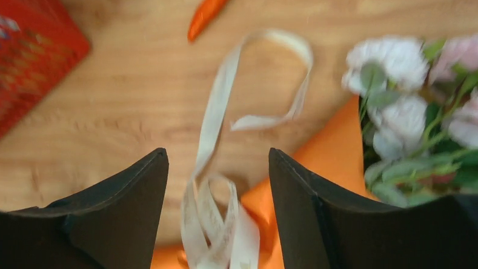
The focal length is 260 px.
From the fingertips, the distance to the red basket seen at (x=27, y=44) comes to 30 centimeters.
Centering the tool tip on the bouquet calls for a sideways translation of 18 centimeters right.
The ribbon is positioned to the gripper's right.
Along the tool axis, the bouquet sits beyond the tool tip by 10 centimeters.
